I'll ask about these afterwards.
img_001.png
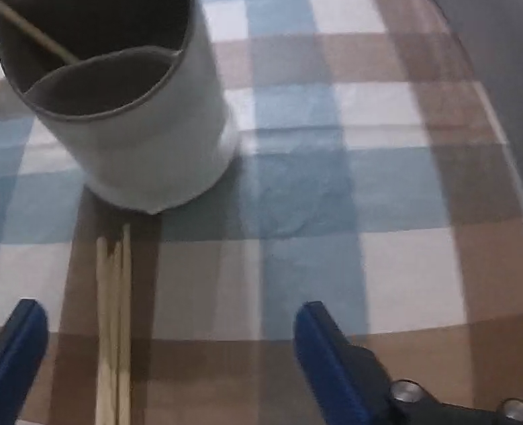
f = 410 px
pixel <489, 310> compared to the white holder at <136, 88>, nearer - the white holder at <136, 88>
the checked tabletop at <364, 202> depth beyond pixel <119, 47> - 6.4 cm
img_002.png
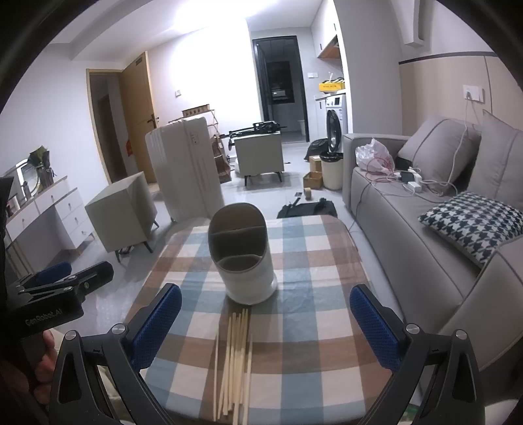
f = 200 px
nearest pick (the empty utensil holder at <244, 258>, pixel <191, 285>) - the empty utensil holder at <244, 258>
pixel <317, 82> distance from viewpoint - 266.8 cm
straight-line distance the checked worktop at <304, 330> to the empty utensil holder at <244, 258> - 17.6 cm
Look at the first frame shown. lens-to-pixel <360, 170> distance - 27.9 cm
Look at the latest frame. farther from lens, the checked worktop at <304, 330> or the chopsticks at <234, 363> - the checked worktop
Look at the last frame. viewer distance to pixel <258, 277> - 36.0 cm
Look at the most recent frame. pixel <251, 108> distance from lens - 253.7 cm
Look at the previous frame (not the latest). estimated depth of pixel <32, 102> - 17.6 cm
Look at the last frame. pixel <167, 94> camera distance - 233.4 cm
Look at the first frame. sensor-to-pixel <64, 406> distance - 21.4 cm
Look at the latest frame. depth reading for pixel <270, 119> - 316.6 cm
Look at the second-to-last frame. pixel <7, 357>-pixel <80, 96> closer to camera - pixel <7, 357>
